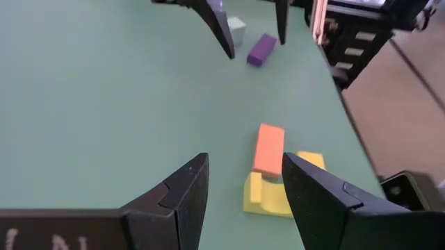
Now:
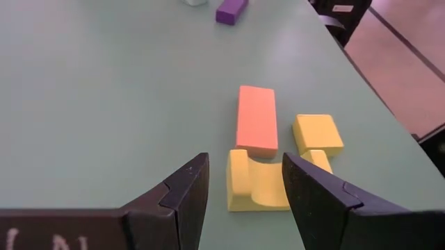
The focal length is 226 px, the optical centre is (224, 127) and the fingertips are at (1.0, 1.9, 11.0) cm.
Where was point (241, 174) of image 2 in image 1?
[255, 188]
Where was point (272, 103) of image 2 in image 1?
[281, 140]
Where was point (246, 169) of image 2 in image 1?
[260, 186]
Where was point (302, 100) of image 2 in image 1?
[304, 139]
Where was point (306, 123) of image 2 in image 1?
[304, 157]
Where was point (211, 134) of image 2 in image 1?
[231, 160]
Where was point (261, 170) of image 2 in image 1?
[270, 188]
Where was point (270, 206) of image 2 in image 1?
[275, 212]
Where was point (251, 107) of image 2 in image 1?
[266, 142]
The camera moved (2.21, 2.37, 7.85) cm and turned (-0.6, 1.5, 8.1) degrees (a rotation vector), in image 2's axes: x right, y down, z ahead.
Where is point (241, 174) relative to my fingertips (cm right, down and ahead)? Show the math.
Match in image 1: (255, 188)
Lens distortion: small
Without the rotation = (255, 188) rotated by (0.6, -1.5, -8.1) degrees = (257, 181)
Parallax in x = 257 - 241 = 16 px
Pixels from centre = 257 - 224 = 33 px
Depth = (focal length * move right - pixels from centre * move ahead) / parallax = (226 * 2.21 - 33 * 7.85) / 16 = (499.46 - 259.05) / 16 = 240.41 / 16 = 15.0 cm
Right of the camera = (x - centre x) * depth / focal length = (241 - 224) * 15.0 / 226 = 1.1 cm
Down from the camera = (y - centre y) * depth / focal length = (174 - 127) * 15.0 / 226 = 3.1 cm
Offset = (right, down, depth) - fingertips = (1.1, 3.1, 15.0) - (1.0, 1.9, 11.0) = (0.1, 1.2, 4.0) cm
Is that point where the fingertips would close? no
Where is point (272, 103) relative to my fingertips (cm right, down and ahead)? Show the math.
Match in image 1: (281, 140)
Lens distortion: small
Without the rotation = (281, 140) rotated by (0.6, -1.5, -8.1) degrees = (276, 130)
Parallax in y = 130 - 103 = 27 px
Pixels from centre = 130 - 127 = 3 px
Depth = (focal length * move down - pixels from centre * move ahead) / parallax = (226 * 2.37 - 3 * 7.85) / 27 = (535.62 - 23.55) / 27 = 512.07 / 27 = 19.0 cm
Right of the camera = (x - centre x) * depth / focal length = (272 - 224) * 19.0 / 226 = 4.0 cm
Down from the camera = (y - centre y) * depth / focal length = (103 - 127) * 19.0 / 226 = -2.0 cm
Offset = (right, down, depth) - fingertips = (4.0, -2.0, 19.0) - (1.0, 1.9, 11.0) = (3.0, -3.9, 8.0) cm
Is that point where the fingertips would close? no
